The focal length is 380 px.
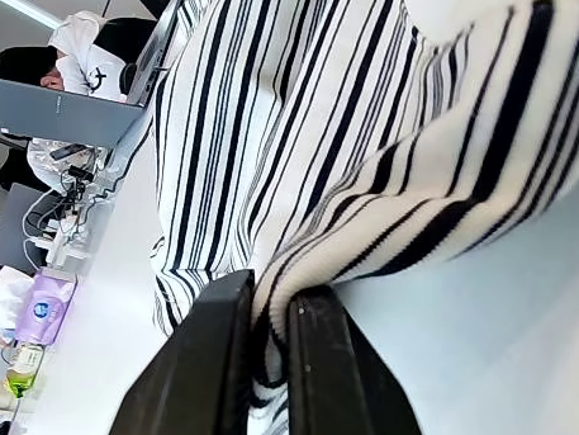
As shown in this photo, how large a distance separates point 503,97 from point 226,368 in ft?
0.277

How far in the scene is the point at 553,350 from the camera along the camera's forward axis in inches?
3.20

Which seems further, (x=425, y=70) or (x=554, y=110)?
(x=425, y=70)

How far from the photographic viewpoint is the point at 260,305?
75 millimetres

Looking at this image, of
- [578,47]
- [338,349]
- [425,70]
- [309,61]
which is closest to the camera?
[338,349]

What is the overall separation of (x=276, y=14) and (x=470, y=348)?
0.183 m

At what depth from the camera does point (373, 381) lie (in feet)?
0.189

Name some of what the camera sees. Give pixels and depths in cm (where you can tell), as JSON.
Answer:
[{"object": "purple pack", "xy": [50, 308], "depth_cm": 73.2}, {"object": "laptop", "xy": [50, 109]}]

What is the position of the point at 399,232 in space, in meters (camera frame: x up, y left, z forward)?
(-0.003, -0.023, 0.082)

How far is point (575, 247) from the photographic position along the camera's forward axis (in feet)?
0.283

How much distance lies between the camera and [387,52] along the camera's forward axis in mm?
152

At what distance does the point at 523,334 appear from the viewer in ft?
0.282

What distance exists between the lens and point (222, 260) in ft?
0.637

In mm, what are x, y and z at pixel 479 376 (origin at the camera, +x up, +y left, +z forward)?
(-38, -45, 89)

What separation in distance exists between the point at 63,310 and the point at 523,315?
0.818 metres

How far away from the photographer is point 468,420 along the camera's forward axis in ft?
0.287

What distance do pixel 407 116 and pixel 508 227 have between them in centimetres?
5.7

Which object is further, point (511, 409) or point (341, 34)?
point (341, 34)
